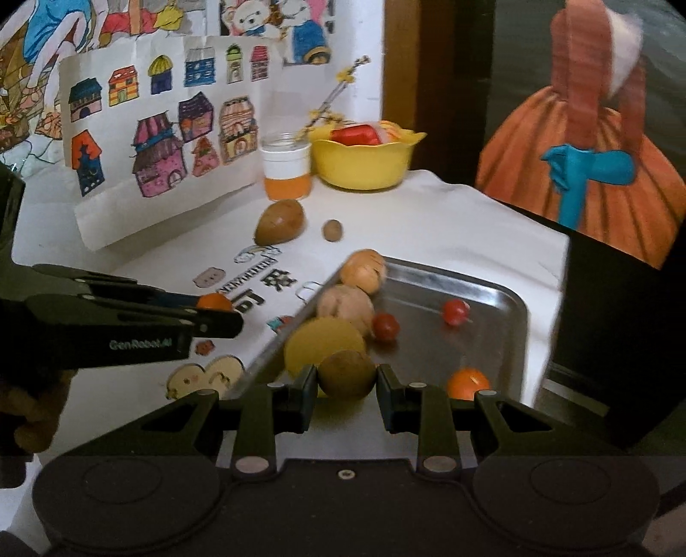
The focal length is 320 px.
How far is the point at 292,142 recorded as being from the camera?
1.524 ft

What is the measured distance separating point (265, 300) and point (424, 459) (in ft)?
0.96

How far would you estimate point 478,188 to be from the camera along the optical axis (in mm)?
796

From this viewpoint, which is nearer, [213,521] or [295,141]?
[213,521]

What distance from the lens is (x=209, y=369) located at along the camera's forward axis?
0.842ft

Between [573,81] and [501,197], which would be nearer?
[573,81]

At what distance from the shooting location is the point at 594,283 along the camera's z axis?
71.3 cm

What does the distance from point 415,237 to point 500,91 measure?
0.53m

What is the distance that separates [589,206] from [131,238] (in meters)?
0.96

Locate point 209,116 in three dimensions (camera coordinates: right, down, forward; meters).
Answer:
(-0.198, -0.258, 0.379)

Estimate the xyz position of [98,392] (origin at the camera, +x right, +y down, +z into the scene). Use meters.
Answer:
(-0.230, 0.090, 0.221)

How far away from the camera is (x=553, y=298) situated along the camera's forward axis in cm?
31.9

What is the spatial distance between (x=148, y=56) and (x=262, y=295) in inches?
13.72

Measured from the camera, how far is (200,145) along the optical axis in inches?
15.36

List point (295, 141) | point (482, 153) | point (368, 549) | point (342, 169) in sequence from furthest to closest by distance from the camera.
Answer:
1. point (482, 153)
2. point (342, 169)
3. point (295, 141)
4. point (368, 549)

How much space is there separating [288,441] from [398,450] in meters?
0.08

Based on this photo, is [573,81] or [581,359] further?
[581,359]

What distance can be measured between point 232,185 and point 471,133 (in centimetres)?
61.6

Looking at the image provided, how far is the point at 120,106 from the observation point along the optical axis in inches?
10.58

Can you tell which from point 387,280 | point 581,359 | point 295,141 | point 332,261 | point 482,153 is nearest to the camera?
point 387,280

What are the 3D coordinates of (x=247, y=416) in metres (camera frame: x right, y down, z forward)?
(-0.025, 0.031, 0.075)

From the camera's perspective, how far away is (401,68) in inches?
20.72

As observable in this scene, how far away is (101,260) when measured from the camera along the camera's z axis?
1.122 feet
